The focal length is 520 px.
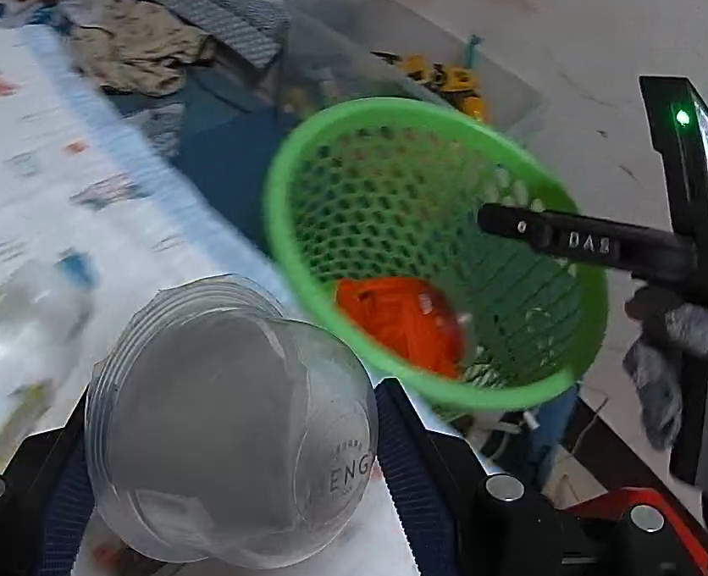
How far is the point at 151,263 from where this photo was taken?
0.280 metres

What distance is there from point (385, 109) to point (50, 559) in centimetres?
40.4

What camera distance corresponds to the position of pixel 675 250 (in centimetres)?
21.2

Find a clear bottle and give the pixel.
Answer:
(6, 342)

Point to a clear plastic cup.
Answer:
(233, 427)

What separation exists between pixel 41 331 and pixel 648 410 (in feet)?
1.063

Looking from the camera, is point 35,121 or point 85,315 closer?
point 85,315

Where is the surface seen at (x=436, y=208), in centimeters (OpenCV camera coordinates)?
(8.2, -7.5, 50.0)

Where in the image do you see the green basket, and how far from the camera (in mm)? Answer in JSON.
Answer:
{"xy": [565, 374], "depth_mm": 317}

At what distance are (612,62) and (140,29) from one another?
0.911m

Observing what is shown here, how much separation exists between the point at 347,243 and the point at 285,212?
22.2cm

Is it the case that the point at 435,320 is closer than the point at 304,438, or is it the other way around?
the point at 304,438

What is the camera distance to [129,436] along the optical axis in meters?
0.090

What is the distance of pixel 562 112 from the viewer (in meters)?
0.887

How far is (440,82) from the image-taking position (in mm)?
868

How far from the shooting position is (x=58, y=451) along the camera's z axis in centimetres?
7.9

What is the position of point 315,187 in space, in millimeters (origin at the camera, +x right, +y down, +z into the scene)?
(-31, -82, 423)

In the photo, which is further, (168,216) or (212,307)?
(168,216)

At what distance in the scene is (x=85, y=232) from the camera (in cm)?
27.4

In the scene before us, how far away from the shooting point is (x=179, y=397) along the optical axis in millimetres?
97
